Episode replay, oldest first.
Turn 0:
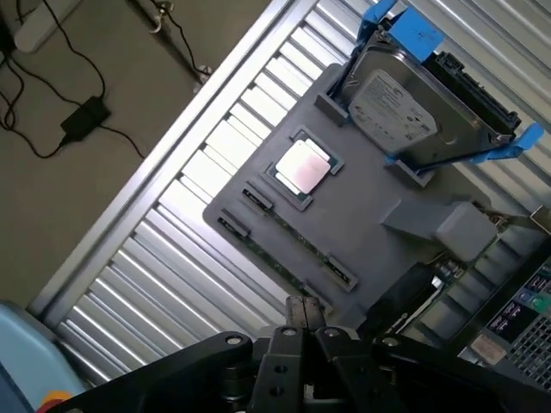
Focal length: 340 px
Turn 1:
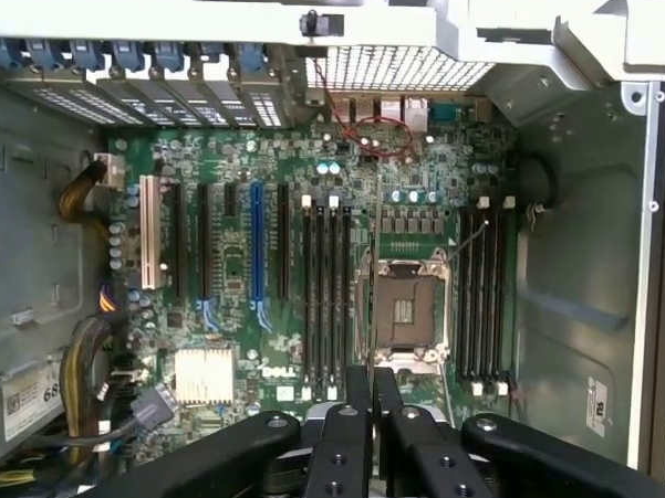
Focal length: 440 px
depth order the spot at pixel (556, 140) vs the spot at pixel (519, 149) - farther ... the spot at pixel (519, 149)
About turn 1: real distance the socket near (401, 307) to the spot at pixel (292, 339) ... 0.09 m
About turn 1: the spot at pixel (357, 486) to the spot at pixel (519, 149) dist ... 0.33 m
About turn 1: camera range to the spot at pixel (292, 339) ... 0.35 m
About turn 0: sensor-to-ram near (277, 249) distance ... 0.34 m
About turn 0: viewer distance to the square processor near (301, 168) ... 0.32 m
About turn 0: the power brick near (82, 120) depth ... 1.18 m
